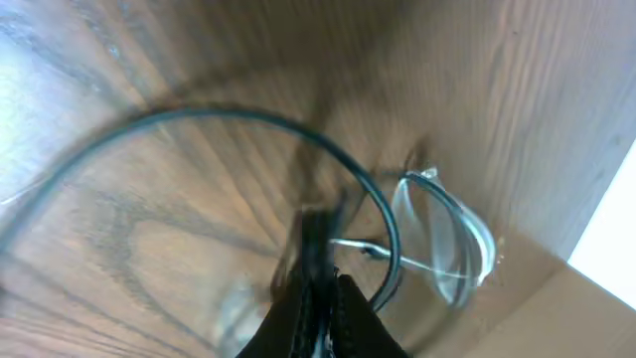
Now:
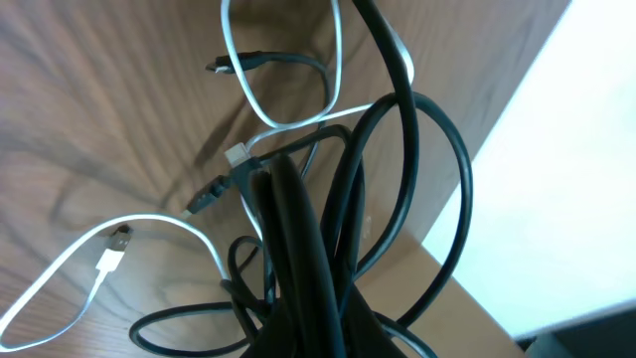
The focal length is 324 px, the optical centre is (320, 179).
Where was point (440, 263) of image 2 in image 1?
[601, 285]
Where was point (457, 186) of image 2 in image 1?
[608, 187]
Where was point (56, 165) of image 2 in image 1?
[179, 231]
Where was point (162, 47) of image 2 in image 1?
[262, 89]
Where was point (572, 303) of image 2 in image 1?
out of view
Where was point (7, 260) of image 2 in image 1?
[151, 326]
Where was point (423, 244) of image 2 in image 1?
[570, 262]
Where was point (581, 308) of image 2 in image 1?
out of view
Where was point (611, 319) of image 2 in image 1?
out of view
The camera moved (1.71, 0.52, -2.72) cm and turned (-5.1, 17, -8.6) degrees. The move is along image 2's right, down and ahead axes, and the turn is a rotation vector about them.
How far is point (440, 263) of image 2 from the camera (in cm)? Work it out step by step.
Same point in image 1: (601, 285)
Lens distortion: small
With the camera's turn undone = (601, 285) rotated by (5.1, -17, 8.6) degrees = (447, 266)
Shift in x = 447 - 440 = 7 px, too small to triangulate
Depth by eye ≈ 103.4 cm
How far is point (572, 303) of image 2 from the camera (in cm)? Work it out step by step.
Same point in image 1: out of view, so can't triangulate
Depth by eye ≈ 69.4 cm
